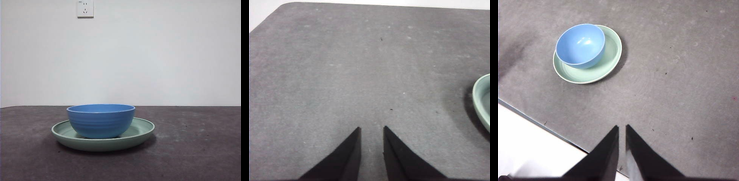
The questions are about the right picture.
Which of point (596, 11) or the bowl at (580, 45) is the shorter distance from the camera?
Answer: bowl at (580, 45)
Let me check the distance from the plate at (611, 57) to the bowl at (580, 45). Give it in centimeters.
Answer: 10.1
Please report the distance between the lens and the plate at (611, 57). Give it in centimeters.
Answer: 46.6
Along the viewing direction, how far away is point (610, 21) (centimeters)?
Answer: 54.3
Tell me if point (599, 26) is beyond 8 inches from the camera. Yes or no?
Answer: yes
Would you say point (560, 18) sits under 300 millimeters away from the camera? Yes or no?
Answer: no
